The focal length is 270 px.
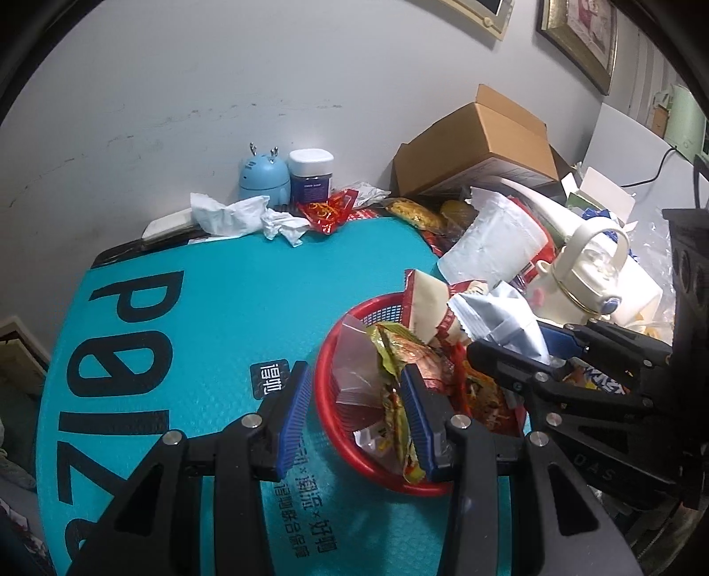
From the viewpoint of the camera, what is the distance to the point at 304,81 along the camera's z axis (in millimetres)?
324

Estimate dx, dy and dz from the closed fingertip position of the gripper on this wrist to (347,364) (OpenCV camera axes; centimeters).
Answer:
(-0.4, 1.2, 6.2)

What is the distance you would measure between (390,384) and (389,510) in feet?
0.389

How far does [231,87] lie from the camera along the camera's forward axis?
0.949 ft

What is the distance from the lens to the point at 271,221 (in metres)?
0.361

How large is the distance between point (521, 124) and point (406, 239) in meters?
0.301

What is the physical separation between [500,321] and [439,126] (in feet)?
1.174

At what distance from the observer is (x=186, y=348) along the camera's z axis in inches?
9.75

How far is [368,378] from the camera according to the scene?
0.184 meters

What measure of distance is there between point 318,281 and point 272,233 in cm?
10.4

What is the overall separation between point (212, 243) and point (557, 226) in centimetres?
47.9

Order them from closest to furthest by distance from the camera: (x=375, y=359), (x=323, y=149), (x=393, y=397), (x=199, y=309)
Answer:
1. (x=393, y=397)
2. (x=375, y=359)
3. (x=199, y=309)
4. (x=323, y=149)

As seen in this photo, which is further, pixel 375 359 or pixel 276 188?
pixel 276 188

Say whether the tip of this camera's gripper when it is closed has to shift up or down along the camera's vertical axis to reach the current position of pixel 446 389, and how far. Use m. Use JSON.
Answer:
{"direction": "down", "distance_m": 0.021}

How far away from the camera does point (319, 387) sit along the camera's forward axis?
0.605 feet

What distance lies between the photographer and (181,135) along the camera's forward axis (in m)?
0.306

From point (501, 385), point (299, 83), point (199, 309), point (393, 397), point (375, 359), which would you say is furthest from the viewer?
point (299, 83)

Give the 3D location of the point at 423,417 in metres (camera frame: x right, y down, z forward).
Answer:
(0.023, 0.039, 0.081)

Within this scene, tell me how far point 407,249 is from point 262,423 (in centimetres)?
35.0

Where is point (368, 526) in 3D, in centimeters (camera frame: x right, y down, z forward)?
(1.2, 17.9, 16.0)

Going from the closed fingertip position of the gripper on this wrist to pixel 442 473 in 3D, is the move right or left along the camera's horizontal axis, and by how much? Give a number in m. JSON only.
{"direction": "right", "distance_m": 0.025}

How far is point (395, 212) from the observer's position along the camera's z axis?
439 mm

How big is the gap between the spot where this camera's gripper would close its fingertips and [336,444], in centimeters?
6.7

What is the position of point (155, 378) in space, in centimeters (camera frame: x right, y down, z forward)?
(-20.4, 8.1, 21.8)

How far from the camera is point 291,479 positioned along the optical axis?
0.181 m

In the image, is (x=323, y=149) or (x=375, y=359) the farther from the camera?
(x=323, y=149)

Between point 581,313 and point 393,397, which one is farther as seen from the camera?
point 581,313
